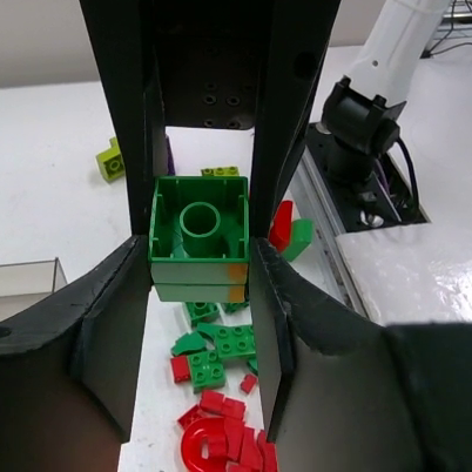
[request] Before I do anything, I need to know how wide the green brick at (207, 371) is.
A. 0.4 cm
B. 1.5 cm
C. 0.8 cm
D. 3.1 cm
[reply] D
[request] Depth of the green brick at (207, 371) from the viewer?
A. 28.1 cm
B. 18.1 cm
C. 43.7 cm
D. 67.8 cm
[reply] C
